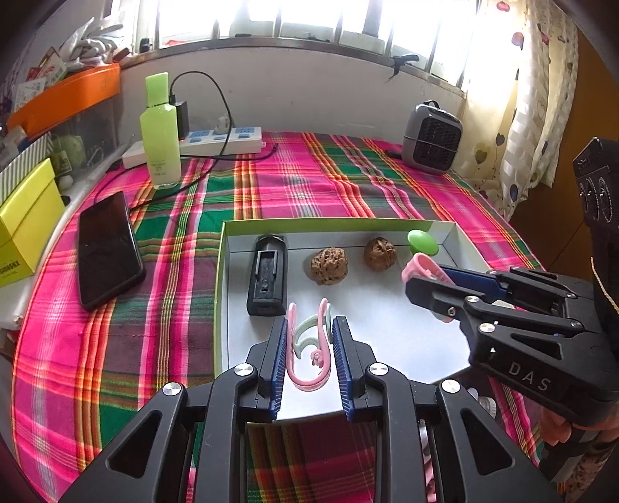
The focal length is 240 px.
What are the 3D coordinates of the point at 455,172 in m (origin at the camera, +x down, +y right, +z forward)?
(-0.219, 0.353, 0.469)

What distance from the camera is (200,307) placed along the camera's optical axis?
16.5 centimetres

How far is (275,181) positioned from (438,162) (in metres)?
0.325

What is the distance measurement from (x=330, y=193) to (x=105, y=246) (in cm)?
26.9

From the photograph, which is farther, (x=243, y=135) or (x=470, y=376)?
(x=243, y=135)

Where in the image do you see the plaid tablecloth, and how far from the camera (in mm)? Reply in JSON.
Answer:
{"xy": [294, 182], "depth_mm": 292}

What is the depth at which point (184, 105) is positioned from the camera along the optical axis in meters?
0.297

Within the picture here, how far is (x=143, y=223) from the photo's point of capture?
0.216 metres

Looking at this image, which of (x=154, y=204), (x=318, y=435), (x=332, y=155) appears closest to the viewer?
(x=318, y=435)

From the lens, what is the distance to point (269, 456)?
105 mm

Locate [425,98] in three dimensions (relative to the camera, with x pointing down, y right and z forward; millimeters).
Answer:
(-468, 330, 497)

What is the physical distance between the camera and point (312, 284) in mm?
192

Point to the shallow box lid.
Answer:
(228, 271)

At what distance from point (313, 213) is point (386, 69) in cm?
50.5

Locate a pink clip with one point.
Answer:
(309, 372)

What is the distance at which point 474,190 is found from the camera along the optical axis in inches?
16.38

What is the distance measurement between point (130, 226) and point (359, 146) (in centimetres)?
43.4

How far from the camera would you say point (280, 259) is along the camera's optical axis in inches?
7.07

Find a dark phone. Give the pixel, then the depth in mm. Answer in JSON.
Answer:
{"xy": [108, 250], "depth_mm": 172}

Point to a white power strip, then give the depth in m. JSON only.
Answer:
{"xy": [220, 141], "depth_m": 0.326}

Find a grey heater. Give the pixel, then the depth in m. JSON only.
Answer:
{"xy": [431, 136], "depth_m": 0.356}

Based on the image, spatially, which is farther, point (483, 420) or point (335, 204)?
point (335, 204)

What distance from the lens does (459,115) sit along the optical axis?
53.8cm
